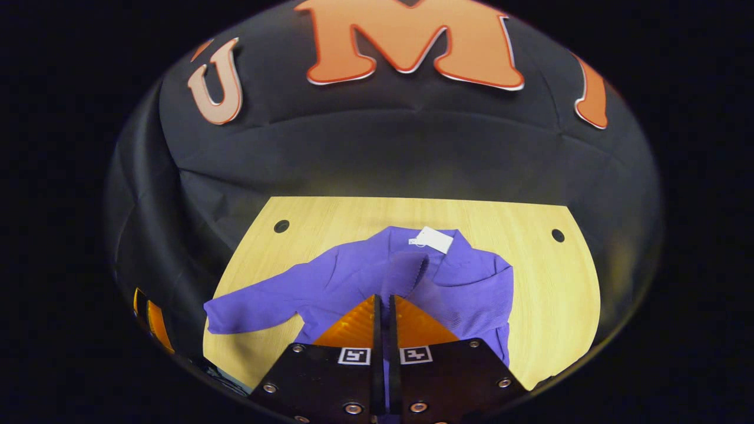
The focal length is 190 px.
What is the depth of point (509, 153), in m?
0.321
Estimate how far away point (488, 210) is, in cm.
50.4
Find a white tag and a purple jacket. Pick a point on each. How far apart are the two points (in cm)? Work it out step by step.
White tag: pixel (432, 239), depth ≈ 44.1 cm
Purple jacket: pixel (354, 277), depth ≈ 37.7 cm
Gap in the image plane ≈ 19.9 cm
Depth gap = 44.1 - 37.7 = 6.4 cm
Total distance = √(gap in the image plane² + depth gap²) = √(19.9² + 6.4²) = 20.9 cm
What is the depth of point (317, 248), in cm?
46.5
